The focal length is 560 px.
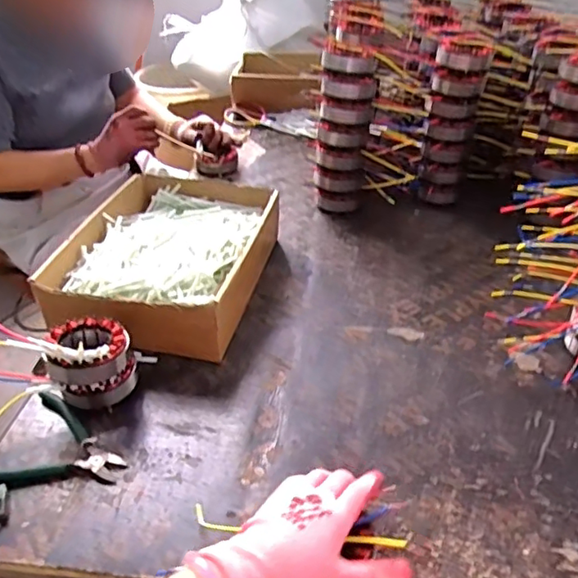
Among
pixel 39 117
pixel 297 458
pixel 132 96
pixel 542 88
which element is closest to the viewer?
pixel 297 458

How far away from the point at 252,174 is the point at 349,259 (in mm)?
335

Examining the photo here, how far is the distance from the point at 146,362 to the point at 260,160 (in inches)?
24.21

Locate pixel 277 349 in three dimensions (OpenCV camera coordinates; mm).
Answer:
(-14, 77, 706)

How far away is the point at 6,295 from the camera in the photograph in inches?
62.44

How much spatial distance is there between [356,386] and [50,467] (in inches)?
13.30

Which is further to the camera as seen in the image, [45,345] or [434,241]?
[434,241]

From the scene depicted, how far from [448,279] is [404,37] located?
1.500ft

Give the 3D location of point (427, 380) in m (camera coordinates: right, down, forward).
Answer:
(0.163, 0.107, 0.657)

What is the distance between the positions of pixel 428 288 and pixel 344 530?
440 mm

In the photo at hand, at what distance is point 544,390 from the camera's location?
2.101 feet

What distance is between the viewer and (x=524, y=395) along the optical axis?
0.637m

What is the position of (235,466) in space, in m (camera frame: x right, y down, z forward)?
(-0.055, 0.180, 0.569)

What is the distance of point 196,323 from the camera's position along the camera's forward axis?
0.642 m

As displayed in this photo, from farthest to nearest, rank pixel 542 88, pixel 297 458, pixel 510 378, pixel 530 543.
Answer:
1. pixel 542 88
2. pixel 510 378
3. pixel 297 458
4. pixel 530 543

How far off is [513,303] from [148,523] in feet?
1.784

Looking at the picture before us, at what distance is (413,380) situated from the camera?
657 millimetres

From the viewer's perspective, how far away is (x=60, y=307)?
665 mm

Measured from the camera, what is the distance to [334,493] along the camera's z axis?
0.469 m

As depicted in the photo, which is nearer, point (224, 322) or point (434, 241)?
point (224, 322)

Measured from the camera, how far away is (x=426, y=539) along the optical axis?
0.502 m

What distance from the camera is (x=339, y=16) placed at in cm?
101.3

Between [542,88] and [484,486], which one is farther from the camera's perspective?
[542,88]
